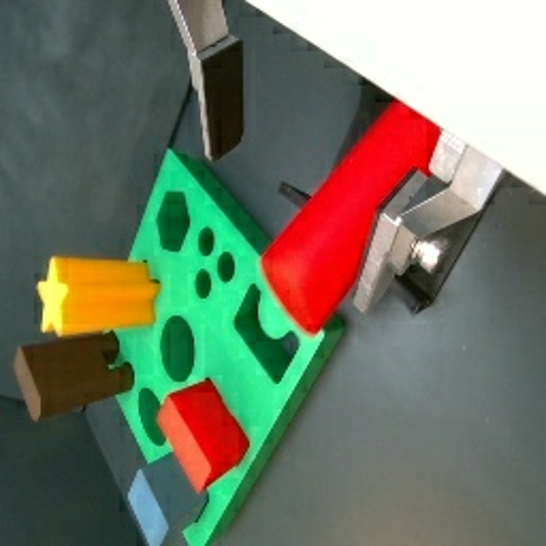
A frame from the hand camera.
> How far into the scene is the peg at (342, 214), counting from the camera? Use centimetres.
About 19.6 centimetres
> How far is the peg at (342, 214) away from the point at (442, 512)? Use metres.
About 0.203 metres
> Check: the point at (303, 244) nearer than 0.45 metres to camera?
Yes
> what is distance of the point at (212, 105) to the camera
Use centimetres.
About 14.7 centimetres
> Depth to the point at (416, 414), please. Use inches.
About 10.7 inches
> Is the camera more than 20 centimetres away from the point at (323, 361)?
Yes
